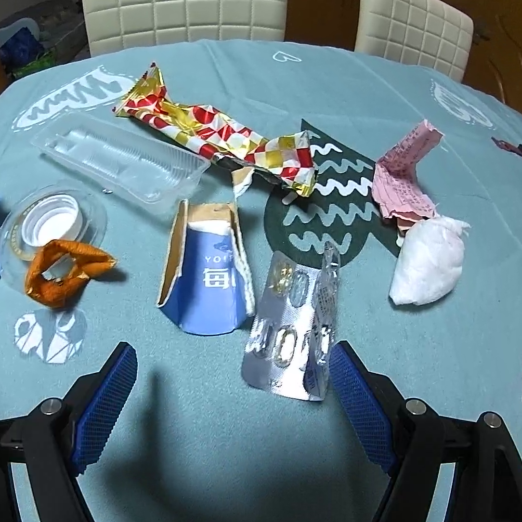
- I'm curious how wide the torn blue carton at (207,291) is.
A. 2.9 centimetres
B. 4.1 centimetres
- B.
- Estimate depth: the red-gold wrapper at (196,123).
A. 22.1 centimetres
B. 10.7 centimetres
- A.
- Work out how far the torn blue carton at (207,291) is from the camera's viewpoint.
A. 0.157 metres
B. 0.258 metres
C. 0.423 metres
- A.
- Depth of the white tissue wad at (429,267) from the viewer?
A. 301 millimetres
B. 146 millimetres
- B.
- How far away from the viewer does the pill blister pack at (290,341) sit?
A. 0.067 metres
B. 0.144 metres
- B.
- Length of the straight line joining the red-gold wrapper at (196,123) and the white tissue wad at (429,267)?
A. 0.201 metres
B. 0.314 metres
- A.
